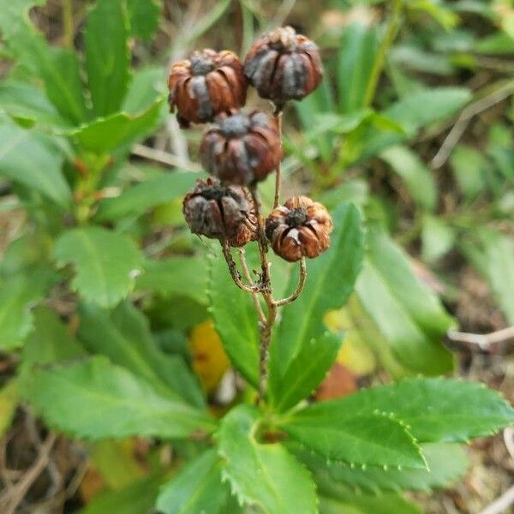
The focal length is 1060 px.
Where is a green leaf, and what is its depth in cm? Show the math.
Location: (109, 403)
Edge pixels: (28, 386), (215, 426)
Size in pixels = √((215 - 28)² + (426 - 386)²) = 191 px
Physical size ≈ 2.4 cm
Distance from the camera = focal length × physical size / size in pixels = 1060 × 2.4 / 191 = 13.3 cm
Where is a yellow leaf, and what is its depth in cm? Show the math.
Location: (207, 355)
Edge pixels: (202, 322), (213, 390)
Size in pixels = √((213 - 202)² + (390 - 322)²) = 69 px
Physical size ≈ 1.1 cm
Distance from the camera = focal length × physical size / size in pixels = 1060 × 1.1 / 69 = 16.9 cm
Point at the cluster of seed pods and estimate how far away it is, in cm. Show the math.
Location: (248, 141)
Edge pixels: (233, 52), (276, 253)
Size in pixels = √((276 - 233)² + (253 - 52)²) = 206 px
Physical size ≈ 1.9 cm
Distance from the camera = focal length × physical size / size in pixels = 1060 × 1.9 / 206 = 9.8 cm
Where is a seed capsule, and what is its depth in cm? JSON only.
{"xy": [283, 66], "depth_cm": 9.8}
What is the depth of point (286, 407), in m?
0.129
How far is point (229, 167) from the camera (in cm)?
8.9
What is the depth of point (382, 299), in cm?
16.2
